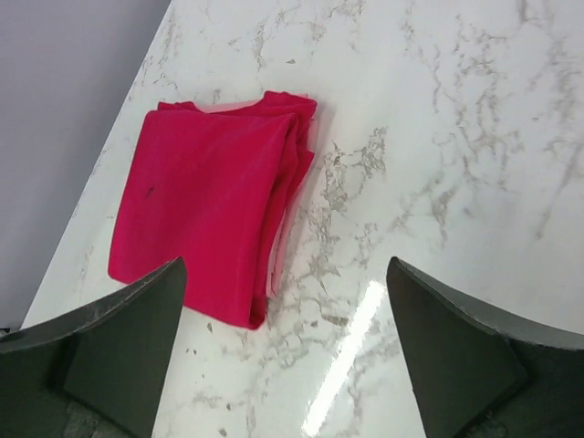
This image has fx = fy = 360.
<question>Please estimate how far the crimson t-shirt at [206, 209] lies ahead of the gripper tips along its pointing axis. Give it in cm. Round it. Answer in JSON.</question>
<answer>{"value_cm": 16}</answer>
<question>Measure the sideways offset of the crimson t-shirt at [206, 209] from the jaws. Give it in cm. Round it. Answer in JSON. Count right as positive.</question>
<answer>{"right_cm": -8}</answer>
